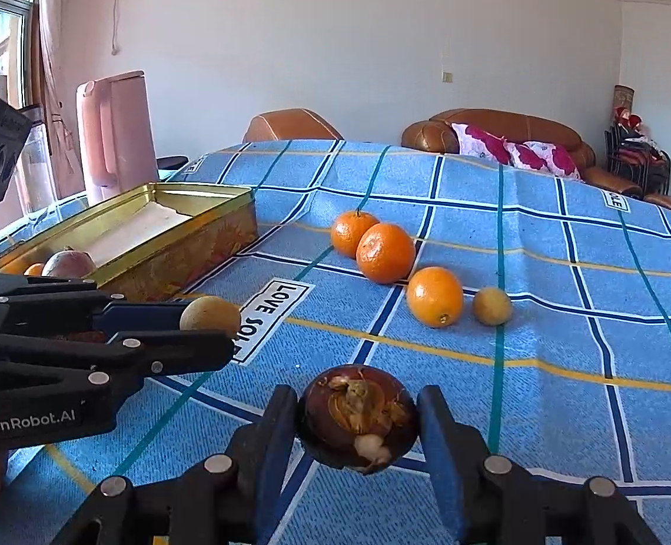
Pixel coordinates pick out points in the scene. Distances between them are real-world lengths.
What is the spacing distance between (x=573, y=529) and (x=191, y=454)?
153 mm

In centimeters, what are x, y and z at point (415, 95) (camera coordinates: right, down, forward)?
(61.8, -142.7, 259.0)

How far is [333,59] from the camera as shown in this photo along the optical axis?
2.33m

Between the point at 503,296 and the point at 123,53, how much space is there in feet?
9.19

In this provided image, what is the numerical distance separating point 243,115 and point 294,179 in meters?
2.23

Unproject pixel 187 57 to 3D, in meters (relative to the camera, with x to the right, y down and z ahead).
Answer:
(-1.041, -1.511, 2.049)

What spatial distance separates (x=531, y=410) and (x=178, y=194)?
42.9 centimetres

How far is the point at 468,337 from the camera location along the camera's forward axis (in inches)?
8.37

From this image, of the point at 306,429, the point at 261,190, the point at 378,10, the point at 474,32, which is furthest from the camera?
the point at 474,32

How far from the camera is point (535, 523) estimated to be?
4.8cm

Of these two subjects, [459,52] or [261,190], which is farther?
[459,52]

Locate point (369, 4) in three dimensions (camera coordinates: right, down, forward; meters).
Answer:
(0.223, -2.032, 2.165)

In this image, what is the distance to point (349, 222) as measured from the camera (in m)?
0.31

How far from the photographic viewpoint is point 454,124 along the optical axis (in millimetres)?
2447

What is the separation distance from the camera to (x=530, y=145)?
8.173 ft

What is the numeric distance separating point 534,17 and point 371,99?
195.5cm

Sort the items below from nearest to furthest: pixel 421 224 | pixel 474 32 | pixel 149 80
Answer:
1. pixel 421 224
2. pixel 149 80
3. pixel 474 32

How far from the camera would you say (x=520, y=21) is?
2.42 meters

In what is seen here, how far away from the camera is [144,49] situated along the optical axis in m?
1.92

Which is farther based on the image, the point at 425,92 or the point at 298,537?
the point at 425,92

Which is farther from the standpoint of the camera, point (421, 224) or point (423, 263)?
point (421, 224)

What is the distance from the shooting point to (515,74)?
265.7 centimetres

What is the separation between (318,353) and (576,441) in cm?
15.1
